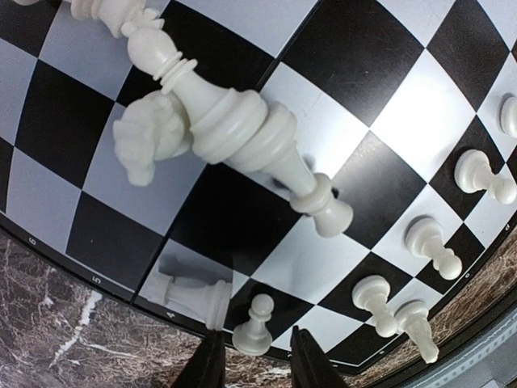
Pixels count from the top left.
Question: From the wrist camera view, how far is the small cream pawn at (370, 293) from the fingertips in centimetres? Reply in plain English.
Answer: The small cream pawn at (370, 293) is 4.7 centimetres away.

